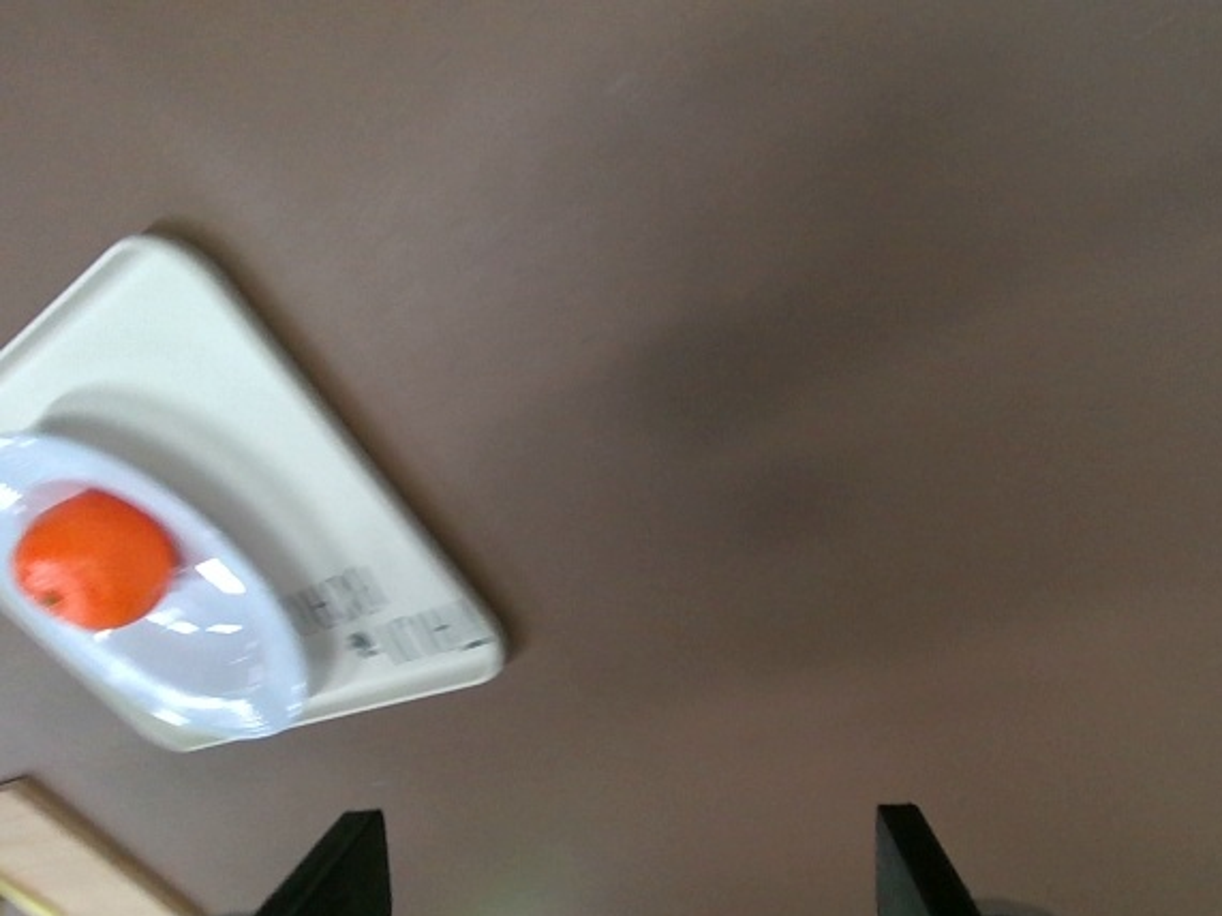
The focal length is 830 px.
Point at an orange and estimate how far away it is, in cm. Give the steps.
Location: (93, 557)
Endpoints: (66, 618), (125, 502)
Apparent span = sqrt((125 - 66)**2 + (618 - 502)**2) = 130 px
Physical span ~ 7.0 cm
Distance from the camera = focal length * physical span / apparent span = 830 * 7.0 / 130 = 44.7 cm
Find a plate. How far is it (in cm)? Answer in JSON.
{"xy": [210, 662], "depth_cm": 54.8}
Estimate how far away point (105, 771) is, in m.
0.732
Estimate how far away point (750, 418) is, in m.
0.321
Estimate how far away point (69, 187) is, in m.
0.357
